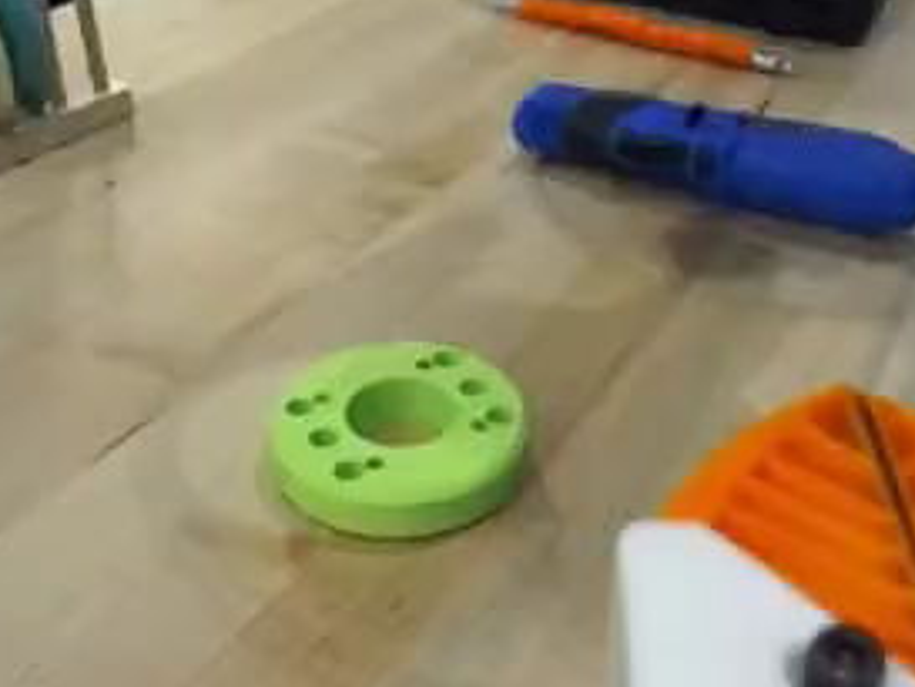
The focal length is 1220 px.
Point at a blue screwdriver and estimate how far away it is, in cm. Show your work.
Position in the image: (789, 169)
Endpoints: (716, 204), (736, 112)
Size in pixels = √((736 − 716)² + (204 − 112)²) = 94 px
Physical size ≈ 4.4 cm
Distance = focal length × physical size / size in pixels = 1220 × 4.4 / 94 = 57.1 cm
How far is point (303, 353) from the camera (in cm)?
47.9
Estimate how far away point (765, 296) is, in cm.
53.4
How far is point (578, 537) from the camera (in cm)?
40.7
